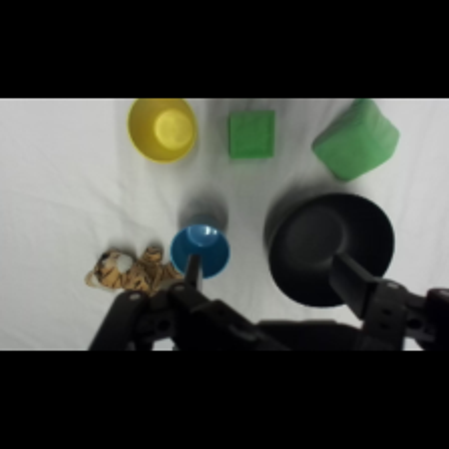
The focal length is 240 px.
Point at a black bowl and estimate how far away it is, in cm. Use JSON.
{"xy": [303, 249], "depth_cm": 40.5}
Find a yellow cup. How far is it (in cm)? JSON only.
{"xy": [163, 129], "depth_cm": 34.4}
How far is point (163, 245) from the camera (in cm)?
40.2
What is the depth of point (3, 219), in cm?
38.4
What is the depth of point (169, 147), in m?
0.350
